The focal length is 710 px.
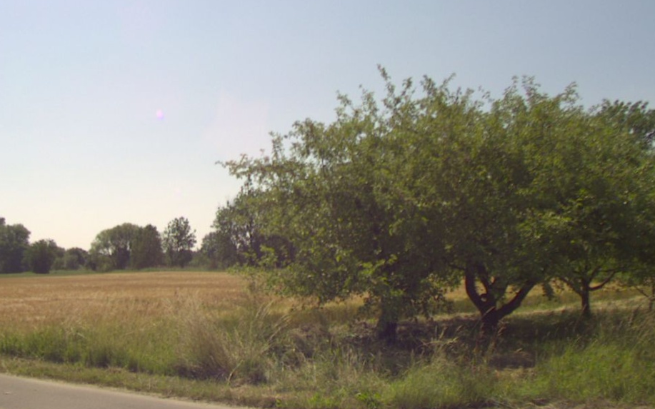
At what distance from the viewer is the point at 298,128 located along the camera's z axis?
44.7ft

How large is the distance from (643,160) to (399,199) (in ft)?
24.4

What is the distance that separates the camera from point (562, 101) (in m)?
13.3

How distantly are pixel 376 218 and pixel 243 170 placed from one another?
9.45 feet

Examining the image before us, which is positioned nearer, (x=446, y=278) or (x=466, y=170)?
(x=446, y=278)

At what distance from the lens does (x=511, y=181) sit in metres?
16.1

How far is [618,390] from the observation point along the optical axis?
9695 mm

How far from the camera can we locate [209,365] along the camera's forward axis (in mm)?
10339

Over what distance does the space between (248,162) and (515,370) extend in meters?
6.60

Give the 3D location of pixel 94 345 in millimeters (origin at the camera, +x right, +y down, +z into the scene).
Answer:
(-4111, 2429, 12060)

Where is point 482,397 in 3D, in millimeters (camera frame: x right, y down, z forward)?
(1929, 2400, 9412)

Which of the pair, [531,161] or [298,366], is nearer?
[298,366]

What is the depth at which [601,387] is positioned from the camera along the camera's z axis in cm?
985

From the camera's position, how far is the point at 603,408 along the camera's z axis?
9.20 meters

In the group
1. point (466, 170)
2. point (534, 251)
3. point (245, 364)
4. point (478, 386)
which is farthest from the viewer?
point (466, 170)

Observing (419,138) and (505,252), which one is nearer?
(505,252)

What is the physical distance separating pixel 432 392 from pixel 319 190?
490 centimetres

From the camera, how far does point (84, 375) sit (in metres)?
10.8

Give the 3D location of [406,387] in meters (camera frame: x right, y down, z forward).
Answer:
(0.96, 2.19, 8.97)

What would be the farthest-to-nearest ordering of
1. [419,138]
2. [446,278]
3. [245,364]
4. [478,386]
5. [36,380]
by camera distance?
[419,138], [446,278], [36,380], [245,364], [478,386]

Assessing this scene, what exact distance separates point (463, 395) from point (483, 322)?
913 cm

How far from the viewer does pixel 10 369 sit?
460 inches

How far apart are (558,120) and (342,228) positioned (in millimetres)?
4332
